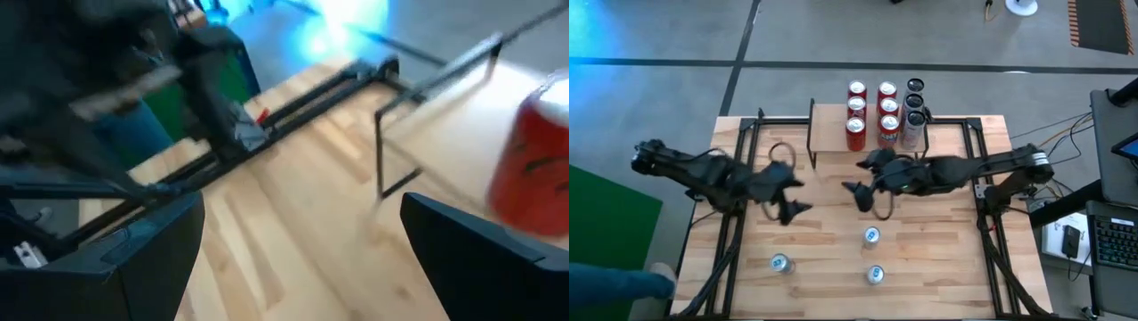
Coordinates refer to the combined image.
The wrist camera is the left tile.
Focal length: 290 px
**Question:** how far is the hand from the red can at (533, 165) at the finger tips
Answer in centimeters.
**Answer:** Approx. 17.4 centimeters

